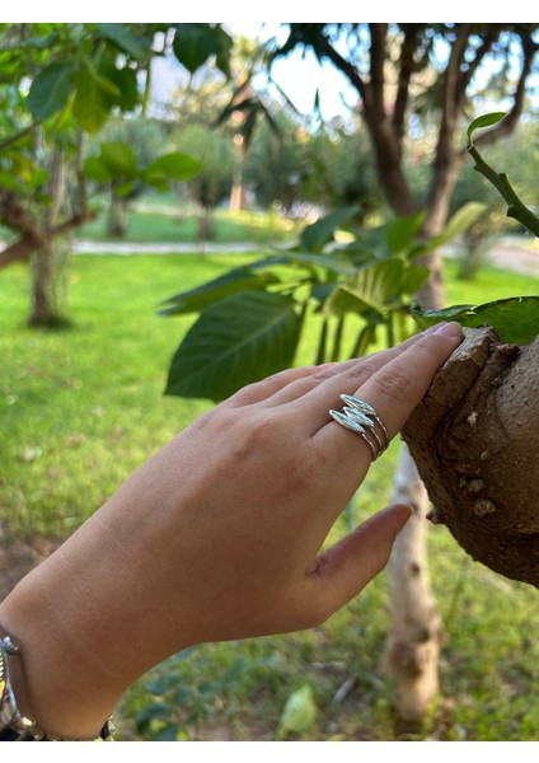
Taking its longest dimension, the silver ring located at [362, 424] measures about 0.8 inches.
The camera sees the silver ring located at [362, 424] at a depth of 13.7 inches.
